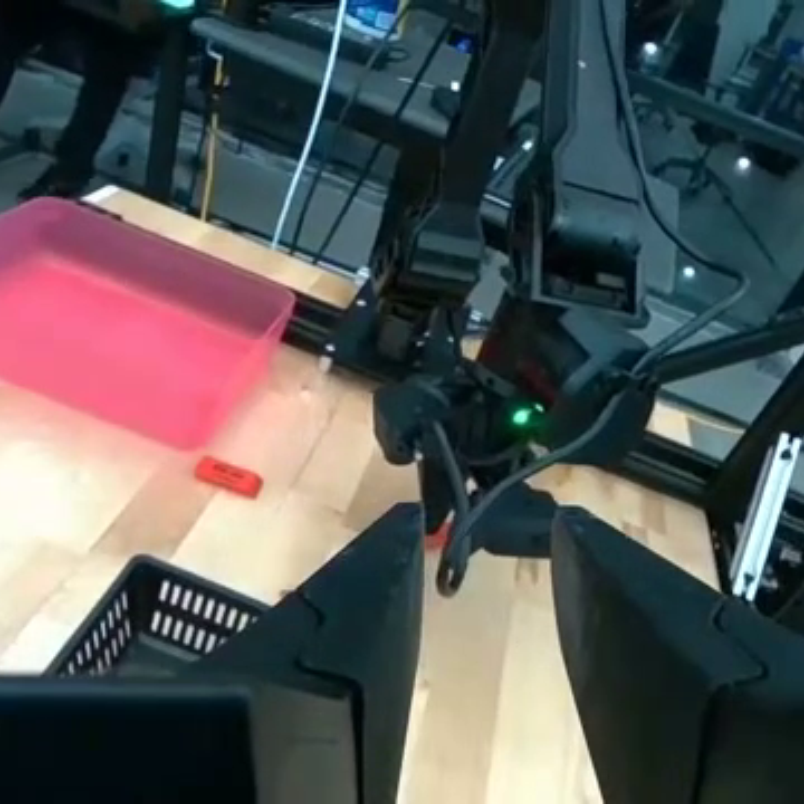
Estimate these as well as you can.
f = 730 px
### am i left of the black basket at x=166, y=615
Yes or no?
no

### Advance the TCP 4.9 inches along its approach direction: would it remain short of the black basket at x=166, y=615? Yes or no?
yes

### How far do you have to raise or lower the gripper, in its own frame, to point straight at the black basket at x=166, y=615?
8.0 inches down

